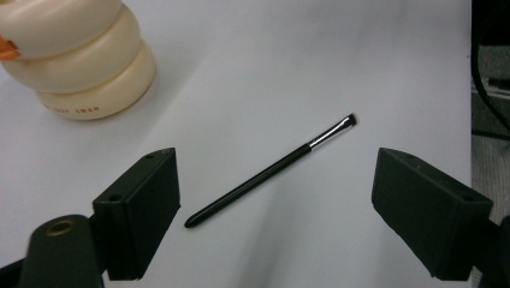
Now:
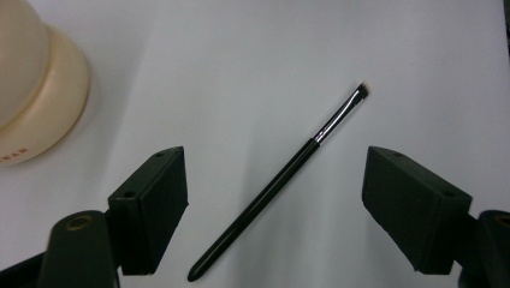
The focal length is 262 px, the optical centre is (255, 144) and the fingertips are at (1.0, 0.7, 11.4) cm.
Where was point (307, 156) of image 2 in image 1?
[300, 155]
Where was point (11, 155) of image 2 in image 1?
[87, 109]
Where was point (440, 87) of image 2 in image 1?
[415, 128]
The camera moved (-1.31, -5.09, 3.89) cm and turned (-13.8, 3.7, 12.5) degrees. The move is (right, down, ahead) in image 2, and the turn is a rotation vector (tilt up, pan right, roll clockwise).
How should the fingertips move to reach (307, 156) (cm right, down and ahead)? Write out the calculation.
Match in image 1: (300, 155)
Lens distortion: small
With the camera's turn undone = (300, 155) rotated by (13.8, -3.7, -12.5) degrees = (278, 83)
Shift in y = 83 − 156 = -73 px
Pixels from centre = 83 − 144 = -61 px
Depth = (focal length × move down − pixels from centre × move ahead) / shift = (262 × (-5.09) − (-61) × 3.89) / (-73) = (-1333.58 − (-237.29)) / (-73) = -1096.29 / (-73) = 15.0 cm
Right of the camera = (x − centre x) × depth / focal length = (307 − 255) × 15.0 / 262 = 3.0 cm
Down from the camera = (y − centre y) × depth / focal length = (156 − 144) × 15.0 / 262 = 0.7 cm
From the fingertips = (right, down, depth) − fingertips = (3.0, 0.7, 15.0) − (1.0, 0.7, 11.4) = (2.0, 0.0, 3.6) cm
Would the fingertips close on that exact spot? no
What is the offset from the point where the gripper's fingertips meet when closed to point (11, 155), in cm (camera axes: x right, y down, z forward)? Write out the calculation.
Match in image 1: (87, 109)
Lens distortion: small
With the camera's turn undone = (87, 109) rotated by (13.8, -3.7, -12.5) degrees = (42, 83)
Shift in y = 83 − 155 = -72 px
Pixels from centre = 83 − 144 = -61 px
Depth = (focal length × move down − pixels from centre × move ahead) / shift = (262 × (-5.09) − (-61) × 3.89) / (-72) = (-1333.58 − (-237.29)) / (-72) = -1096.29 / (-72) = 15.2 cm
Right of the camera = (x − centre x) × depth / focal length = (11 − 255) × 15.2 / 262 = -14.2 cm
Down from the camera = (y − centre y) × depth / focal length = (155 − 144) × 15.2 / 262 = 0.6 cm
From the fingertips = (right, down, depth) − fingertips = (-14.2, 0.6, 15.2) − (1.0, 0.7, 11.4) = (-15.2, -0.1, 3.8) cm
Would the fingertips close on that exact spot? no
